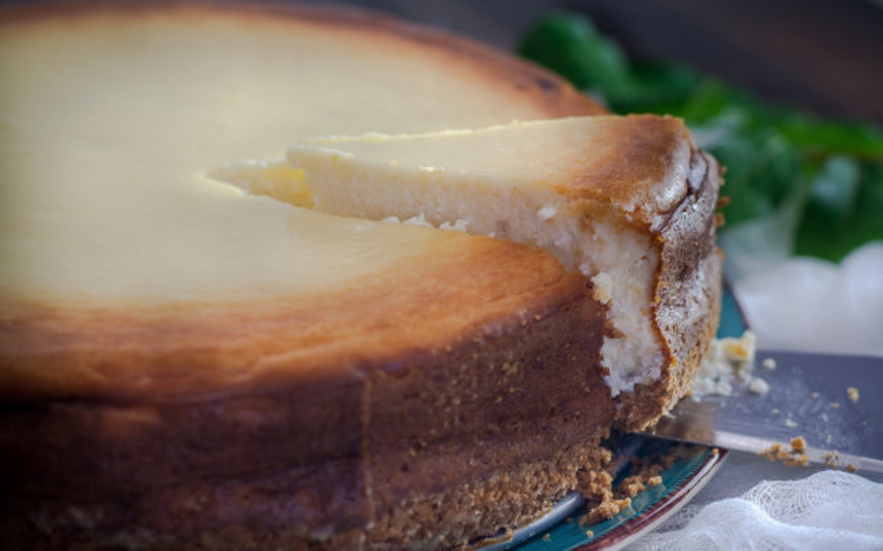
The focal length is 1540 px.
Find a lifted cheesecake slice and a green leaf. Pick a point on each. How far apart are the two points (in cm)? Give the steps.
Lifted cheesecake slice: pixel (560, 211), depth ≈ 32.3 cm
Green leaf: pixel (576, 53), depth ≈ 51.1 cm
Offset across the image ≈ 6.4 cm
Depth offset = 51.1 − 32.3 = 18.8 cm
Straight-line distance = √(offset across the image² + depth offset²) = √(6.4² + 18.8²) = 19.9 cm
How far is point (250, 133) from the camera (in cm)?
38.3
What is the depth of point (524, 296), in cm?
30.8
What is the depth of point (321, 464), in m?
0.294
